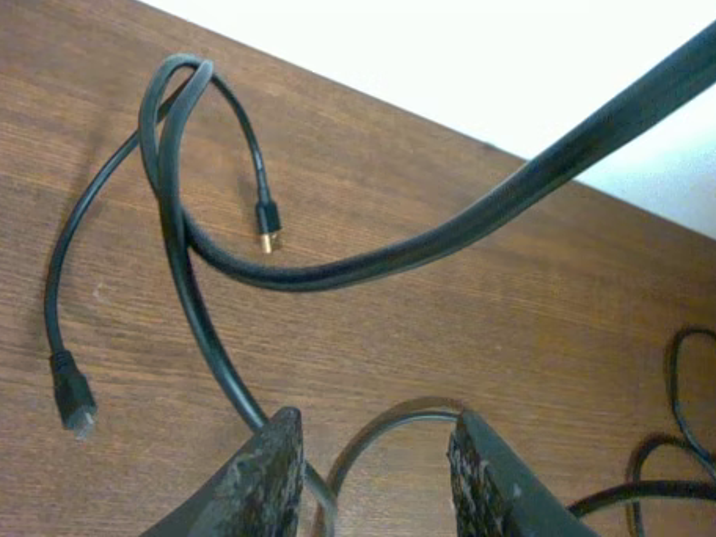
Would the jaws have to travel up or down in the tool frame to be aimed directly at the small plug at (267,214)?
Down
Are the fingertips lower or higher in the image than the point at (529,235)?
Lower
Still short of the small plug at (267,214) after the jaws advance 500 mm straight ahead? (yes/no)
No
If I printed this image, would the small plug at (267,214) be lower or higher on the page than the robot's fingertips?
Higher
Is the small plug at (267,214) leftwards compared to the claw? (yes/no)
Yes
